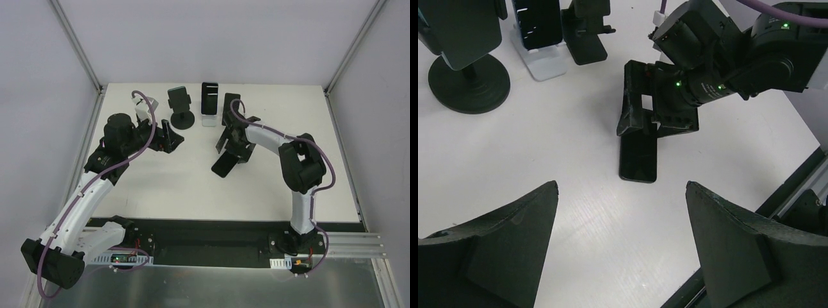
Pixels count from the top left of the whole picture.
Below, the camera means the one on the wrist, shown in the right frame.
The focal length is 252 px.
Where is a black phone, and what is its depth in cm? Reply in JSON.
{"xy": [639, 158], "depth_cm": 45.8}
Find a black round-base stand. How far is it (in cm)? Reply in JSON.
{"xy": [469, 80], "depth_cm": 38.2}
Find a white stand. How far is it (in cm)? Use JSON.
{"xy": [538, 57], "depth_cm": 45.1}
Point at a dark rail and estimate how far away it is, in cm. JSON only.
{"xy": [796, 193], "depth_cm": 58.7}
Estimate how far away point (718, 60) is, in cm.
28.2
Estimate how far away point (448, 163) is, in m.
0.35
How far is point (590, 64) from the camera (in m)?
0.49
